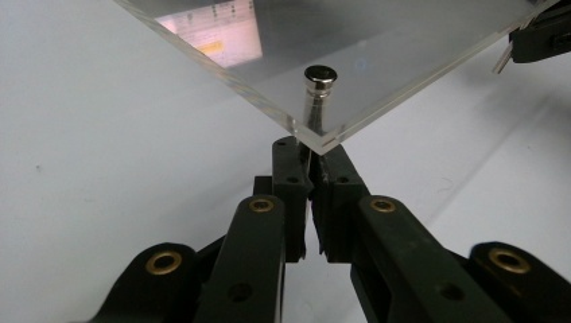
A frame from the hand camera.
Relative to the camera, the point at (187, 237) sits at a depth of 12.8 cm.
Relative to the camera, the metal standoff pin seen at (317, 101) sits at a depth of 9.4 cm.
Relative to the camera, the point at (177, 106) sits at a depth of 16.7 cm.
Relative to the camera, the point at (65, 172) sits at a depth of 13.1 cm.
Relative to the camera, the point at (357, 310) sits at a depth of 12.7 cm.
